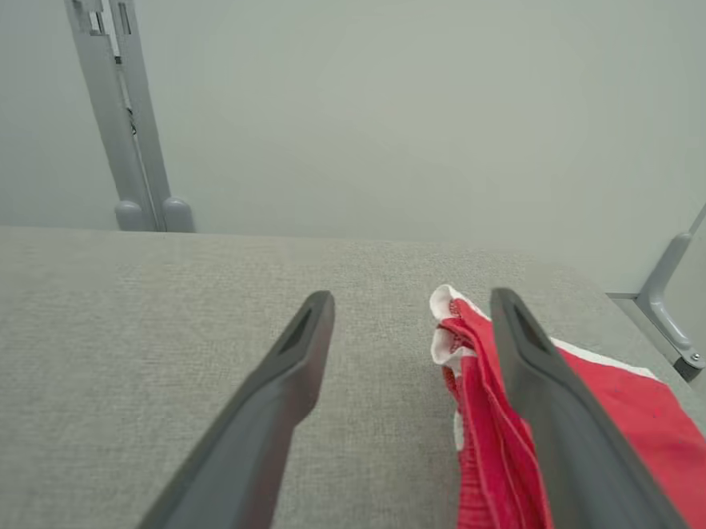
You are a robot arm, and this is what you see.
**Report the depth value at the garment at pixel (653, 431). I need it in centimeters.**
Looks like 15.8 centimeters.

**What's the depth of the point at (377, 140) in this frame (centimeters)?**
The depth is 60.2 centimeters.

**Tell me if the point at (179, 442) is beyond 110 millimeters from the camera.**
yes

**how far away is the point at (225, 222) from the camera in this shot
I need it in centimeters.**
The point at (225, 222) sits about 67.9 centimeters away.

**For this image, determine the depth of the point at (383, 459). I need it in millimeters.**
Somewhere near 183 millimeters.

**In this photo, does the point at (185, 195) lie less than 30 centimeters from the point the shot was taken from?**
no

